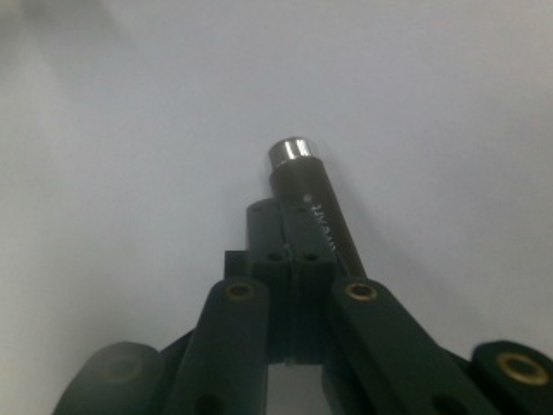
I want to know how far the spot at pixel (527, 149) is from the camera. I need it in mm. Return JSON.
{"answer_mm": 127}
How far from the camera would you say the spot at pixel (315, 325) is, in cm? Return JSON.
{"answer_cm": 7.7}
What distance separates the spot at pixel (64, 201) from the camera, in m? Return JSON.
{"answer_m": 0.151}
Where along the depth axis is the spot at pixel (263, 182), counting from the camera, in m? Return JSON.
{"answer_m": 0.139}
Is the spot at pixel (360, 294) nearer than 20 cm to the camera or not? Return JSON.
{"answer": true}
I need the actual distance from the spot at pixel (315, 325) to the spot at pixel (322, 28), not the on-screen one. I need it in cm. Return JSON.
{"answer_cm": 14.1}
